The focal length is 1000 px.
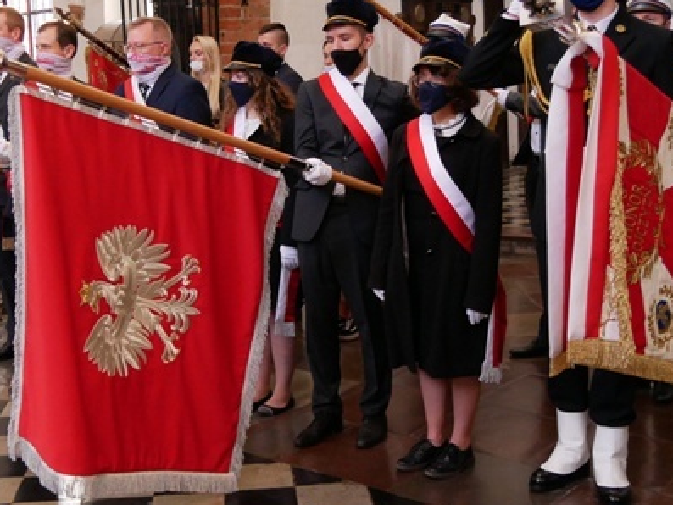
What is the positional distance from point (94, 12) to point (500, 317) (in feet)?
42.9

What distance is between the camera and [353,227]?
3940mm

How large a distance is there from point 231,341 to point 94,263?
0.59m

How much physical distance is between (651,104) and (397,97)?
3.83 feet

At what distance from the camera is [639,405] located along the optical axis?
14.8ft

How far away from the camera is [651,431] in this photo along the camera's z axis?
4185mm

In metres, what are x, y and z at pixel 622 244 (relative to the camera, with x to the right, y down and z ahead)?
(0.85, -0.02, 3.05)

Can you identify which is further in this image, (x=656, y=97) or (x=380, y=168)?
(x=380, y=168)

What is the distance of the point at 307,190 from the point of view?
3965 mm

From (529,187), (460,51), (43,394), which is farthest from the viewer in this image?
(529,187)

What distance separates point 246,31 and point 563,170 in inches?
221

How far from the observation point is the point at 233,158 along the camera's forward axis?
3339 millimetres

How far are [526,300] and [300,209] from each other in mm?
2822

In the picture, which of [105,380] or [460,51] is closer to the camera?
[105,380]

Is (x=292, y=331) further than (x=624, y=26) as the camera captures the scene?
Yes

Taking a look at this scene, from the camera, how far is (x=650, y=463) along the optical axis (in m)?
3.86

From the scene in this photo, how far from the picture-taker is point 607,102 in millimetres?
2992

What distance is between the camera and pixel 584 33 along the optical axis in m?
2.95

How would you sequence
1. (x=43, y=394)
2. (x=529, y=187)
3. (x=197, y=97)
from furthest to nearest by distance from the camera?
(x=529, y=187) → (x=197, y=97) → (x=43, y=394)

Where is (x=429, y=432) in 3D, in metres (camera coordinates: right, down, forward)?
(0.35, 0.68, 3.87)

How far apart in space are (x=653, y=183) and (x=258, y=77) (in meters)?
1.77

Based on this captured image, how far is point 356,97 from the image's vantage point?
392 cm

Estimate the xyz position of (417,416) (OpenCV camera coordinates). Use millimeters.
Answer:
(349, 705, 4402)
